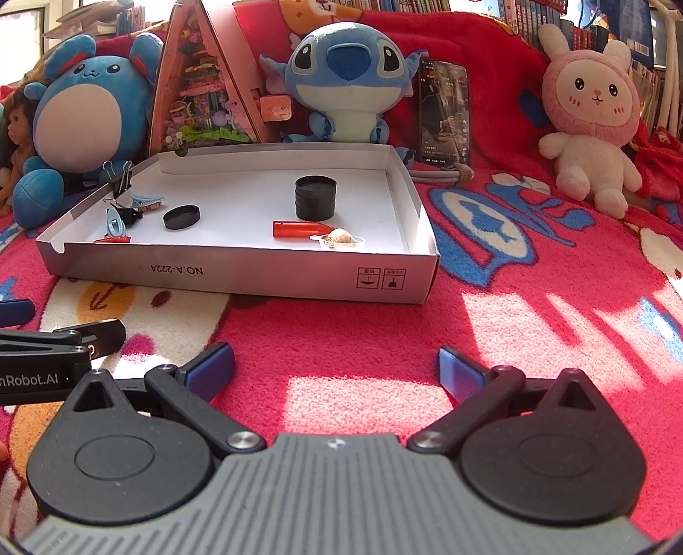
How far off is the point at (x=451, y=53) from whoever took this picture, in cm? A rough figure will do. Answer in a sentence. In this image, the depth of the point at (x=451, y=53) is roughly 36 centimetres.
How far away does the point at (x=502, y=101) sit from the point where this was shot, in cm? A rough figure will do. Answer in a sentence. In camera coordinates, the point at (x=502, y=101) has a depth of 39 centimetres.
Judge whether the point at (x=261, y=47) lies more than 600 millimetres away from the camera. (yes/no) no
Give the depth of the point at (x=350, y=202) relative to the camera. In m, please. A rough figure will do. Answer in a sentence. The camera sees the point at (x=350, y=202) at a depth of 0.29 metres.
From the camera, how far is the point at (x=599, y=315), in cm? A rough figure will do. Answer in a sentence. The point at (x=599, y=315) sits 17 centimetres from the camera.
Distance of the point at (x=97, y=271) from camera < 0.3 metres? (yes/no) yes
